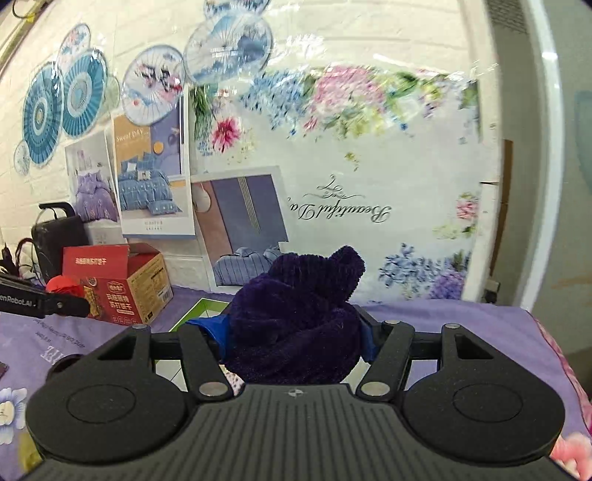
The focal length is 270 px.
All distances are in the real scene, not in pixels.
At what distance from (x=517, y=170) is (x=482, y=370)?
4.963 feet

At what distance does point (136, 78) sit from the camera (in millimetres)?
407

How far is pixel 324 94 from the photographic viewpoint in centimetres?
36.0

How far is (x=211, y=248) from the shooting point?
502 millimetres

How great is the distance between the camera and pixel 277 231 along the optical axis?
43.3 cm

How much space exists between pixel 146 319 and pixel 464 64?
0.71 meters

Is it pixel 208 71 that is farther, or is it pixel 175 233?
pixel 175 233

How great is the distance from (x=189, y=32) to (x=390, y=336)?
548 millimetres

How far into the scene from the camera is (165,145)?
0.44 metres

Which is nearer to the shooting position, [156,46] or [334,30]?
[334,30]

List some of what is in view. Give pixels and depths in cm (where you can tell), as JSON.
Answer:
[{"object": "red cloth ball", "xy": [63, 285], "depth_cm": 44.1}, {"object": "bundled dark purple fuzzy cloth", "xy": [300, 315], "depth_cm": 11.1}, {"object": "purple flowered tablecloth", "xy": [463, 322]}, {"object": "green-rimmed box", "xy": [202, 307], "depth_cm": 42.5}]

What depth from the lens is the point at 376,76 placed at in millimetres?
340

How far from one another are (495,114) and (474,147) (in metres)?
0.07

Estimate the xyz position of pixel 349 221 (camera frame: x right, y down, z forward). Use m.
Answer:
(0.081, -0.031, 0.419)

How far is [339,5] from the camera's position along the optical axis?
1.046 ft

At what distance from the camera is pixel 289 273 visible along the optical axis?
12.5 cm

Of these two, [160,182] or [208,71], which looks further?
[160,182]

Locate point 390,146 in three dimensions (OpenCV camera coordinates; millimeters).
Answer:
(134, -136, 365)
